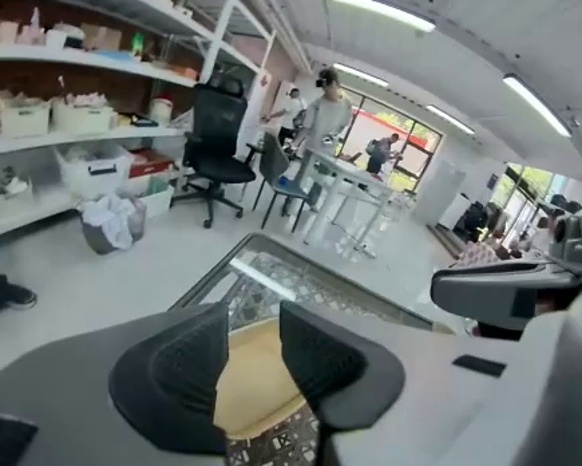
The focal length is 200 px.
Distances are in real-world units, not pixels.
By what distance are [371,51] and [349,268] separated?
3893 mm

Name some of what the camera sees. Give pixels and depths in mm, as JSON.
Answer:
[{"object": "office chair", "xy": [216, 135], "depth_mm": 1495}, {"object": "tan container", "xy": [254, 386], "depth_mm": 247}]

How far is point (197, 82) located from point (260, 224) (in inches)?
53.96

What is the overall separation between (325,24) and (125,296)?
4484 millimetres

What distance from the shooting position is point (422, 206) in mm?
5440

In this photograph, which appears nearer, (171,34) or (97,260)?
(97,260)

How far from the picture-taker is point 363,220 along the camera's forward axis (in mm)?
3298

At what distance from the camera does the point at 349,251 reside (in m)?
2.207

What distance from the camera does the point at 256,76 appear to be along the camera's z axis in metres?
2.056

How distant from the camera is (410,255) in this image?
2902 mm

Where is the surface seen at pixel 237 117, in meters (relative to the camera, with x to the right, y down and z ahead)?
(-0.450, -1.024, 1.554)

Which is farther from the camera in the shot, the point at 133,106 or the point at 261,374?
the point at 133,106

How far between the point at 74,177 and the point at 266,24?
374.4 centimetres

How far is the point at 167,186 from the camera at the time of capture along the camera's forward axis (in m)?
1.334

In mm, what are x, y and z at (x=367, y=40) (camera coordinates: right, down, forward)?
(1473, -3190, 2526)

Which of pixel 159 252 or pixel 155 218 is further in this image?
pixel 155 218

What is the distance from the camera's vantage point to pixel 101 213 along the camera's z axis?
0.740 m

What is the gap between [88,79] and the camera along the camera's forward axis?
2.522ft
